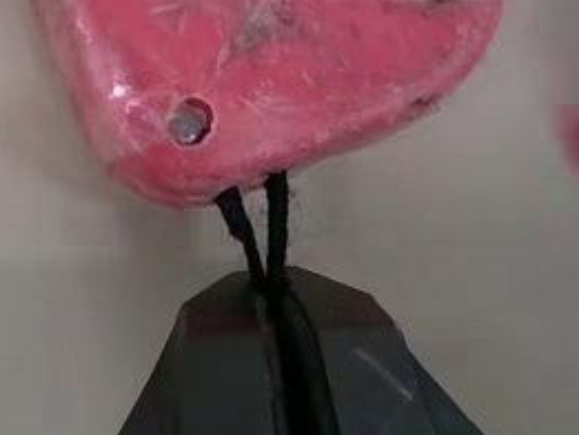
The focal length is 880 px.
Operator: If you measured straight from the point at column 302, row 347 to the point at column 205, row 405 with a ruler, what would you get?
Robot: 0.6 inches
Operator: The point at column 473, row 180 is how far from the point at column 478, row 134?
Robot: 0.3 inches
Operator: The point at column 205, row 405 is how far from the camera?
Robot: 2.7 inches
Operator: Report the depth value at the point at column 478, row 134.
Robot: 4.7 inches
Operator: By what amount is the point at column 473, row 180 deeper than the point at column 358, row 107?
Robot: 0.8 inches
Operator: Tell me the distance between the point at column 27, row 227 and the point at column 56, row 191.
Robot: 0.2 inches
